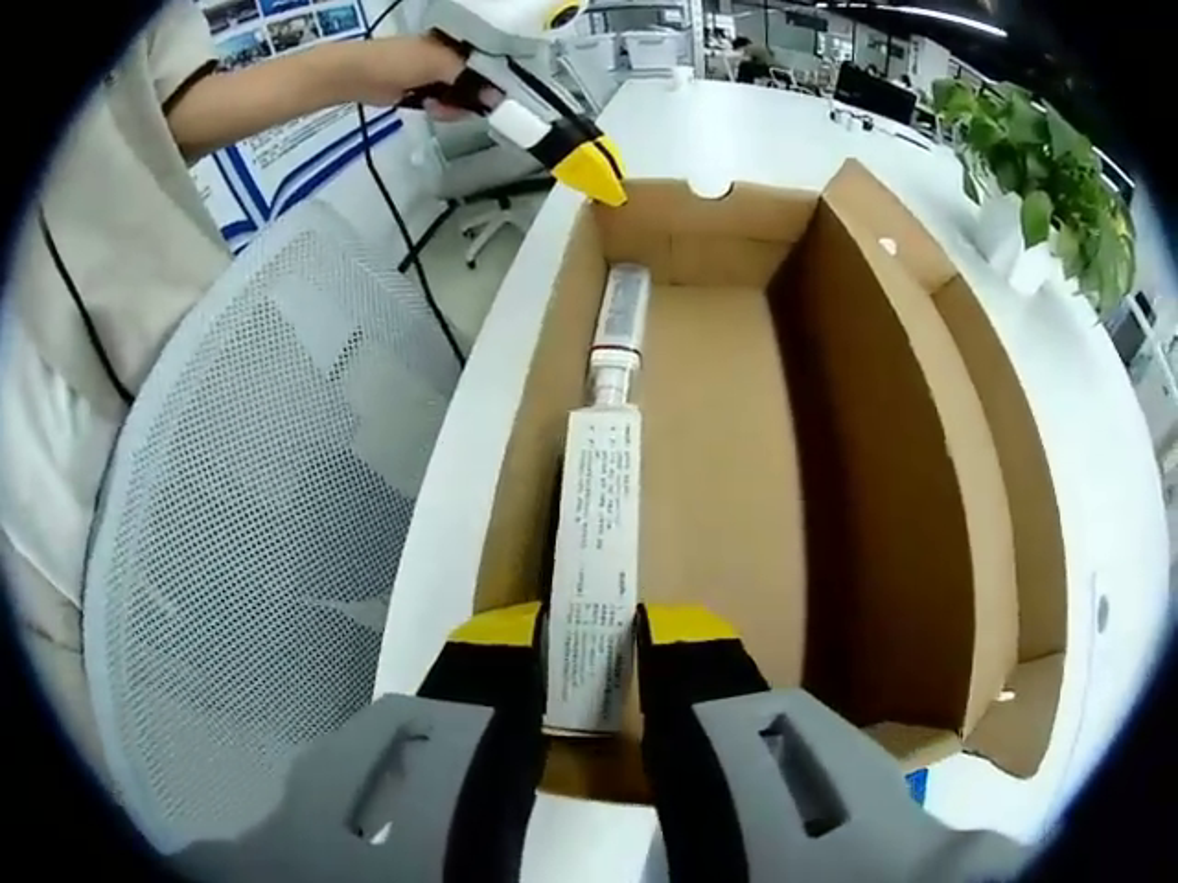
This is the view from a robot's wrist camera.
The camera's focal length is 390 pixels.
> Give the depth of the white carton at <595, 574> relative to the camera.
Close to 11.6 cm.
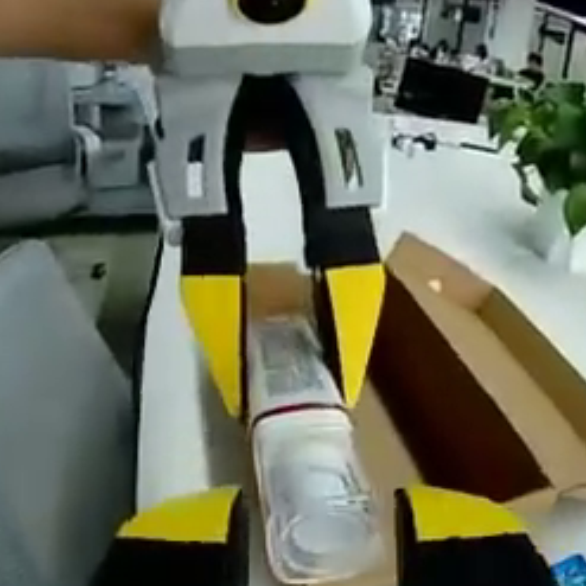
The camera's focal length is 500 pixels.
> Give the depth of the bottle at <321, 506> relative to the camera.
Close to 10.5 cm.
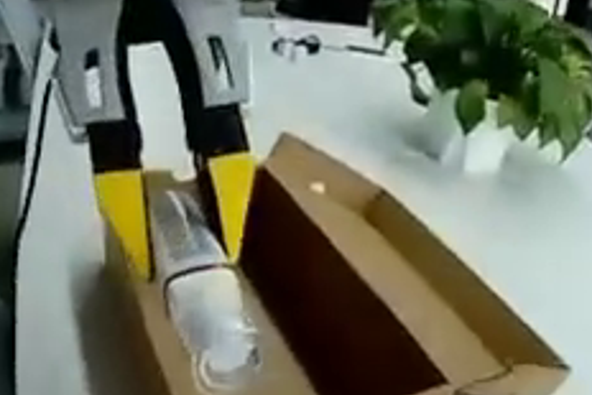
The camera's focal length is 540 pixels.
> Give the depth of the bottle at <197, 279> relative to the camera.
Close to 19.8 cm.
